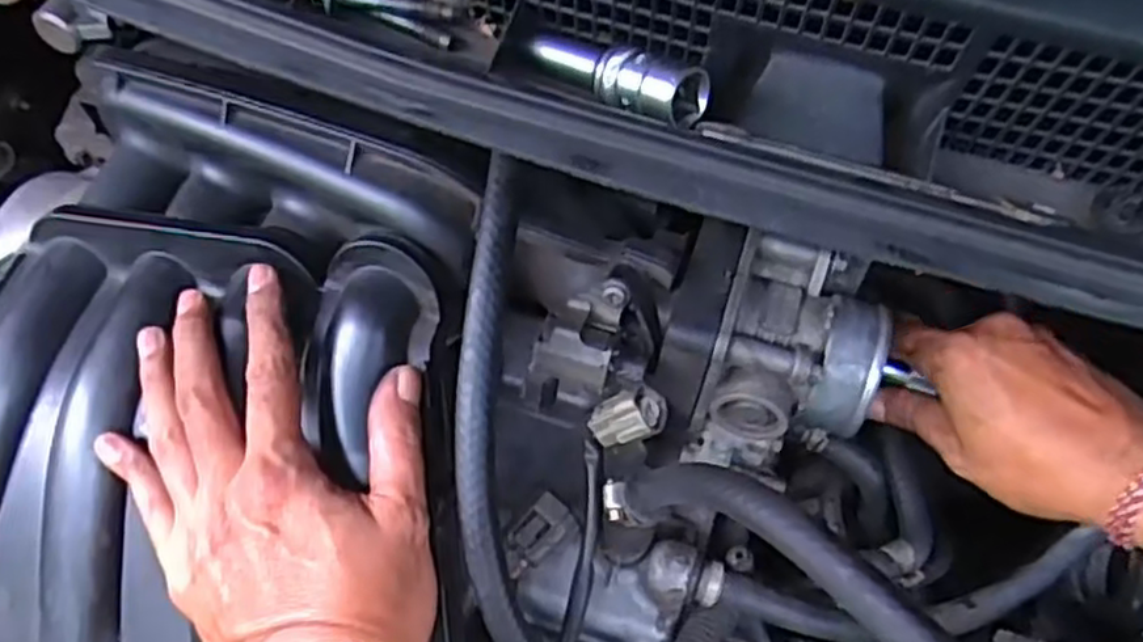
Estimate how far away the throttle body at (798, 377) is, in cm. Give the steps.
Opposite edges: (839, 253), (769, 484)
True size ~ 10.6 cm
Apparent size = sqrt((839 - 769)**2 + (484 - 253)**2) = 241 px
Focal length ~ 900 px
Distance = focal length * true size / apparent size = 900 * 10.6 / 241 = 39.6 cm
